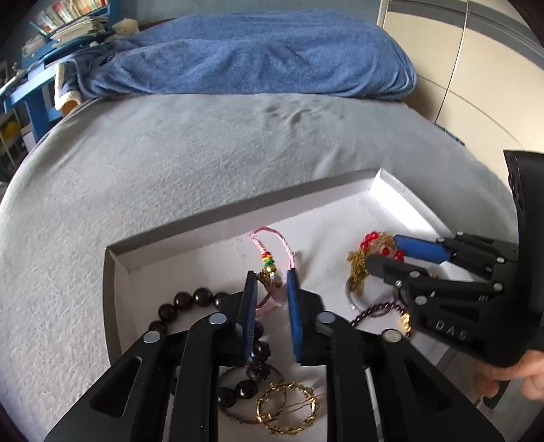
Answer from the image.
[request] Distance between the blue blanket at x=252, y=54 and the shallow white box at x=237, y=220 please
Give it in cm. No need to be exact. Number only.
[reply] 64
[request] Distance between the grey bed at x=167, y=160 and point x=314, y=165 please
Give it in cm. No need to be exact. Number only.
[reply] 20
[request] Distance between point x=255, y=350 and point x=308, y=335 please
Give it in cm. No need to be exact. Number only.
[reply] 7
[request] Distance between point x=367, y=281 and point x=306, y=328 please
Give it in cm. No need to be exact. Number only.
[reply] 12
